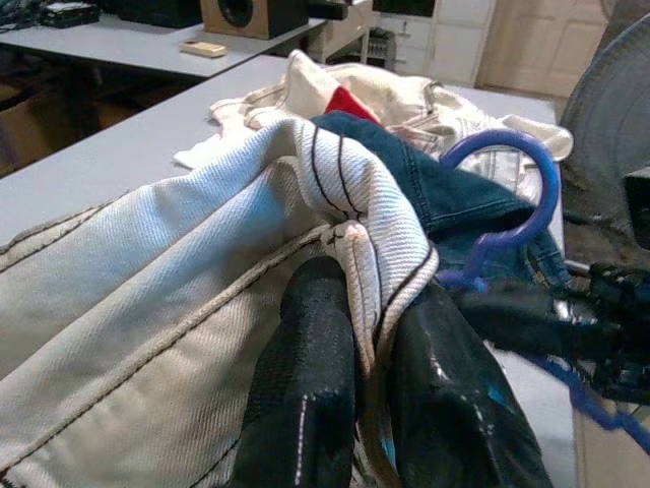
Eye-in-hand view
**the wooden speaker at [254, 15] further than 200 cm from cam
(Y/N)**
N

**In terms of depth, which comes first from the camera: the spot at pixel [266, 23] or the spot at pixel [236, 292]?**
the spot at pixel [236, 292]

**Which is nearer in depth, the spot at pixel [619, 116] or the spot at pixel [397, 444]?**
the spot at pixel [397, 444]

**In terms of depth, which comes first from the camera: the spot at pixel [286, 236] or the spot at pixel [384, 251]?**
the spot at pixel [384, 251]

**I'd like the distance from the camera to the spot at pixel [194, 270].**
roughly 9.7 cm

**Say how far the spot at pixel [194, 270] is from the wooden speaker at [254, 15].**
roughly 114.3 cm

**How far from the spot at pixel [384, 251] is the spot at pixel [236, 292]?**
roughly 4.2 cm

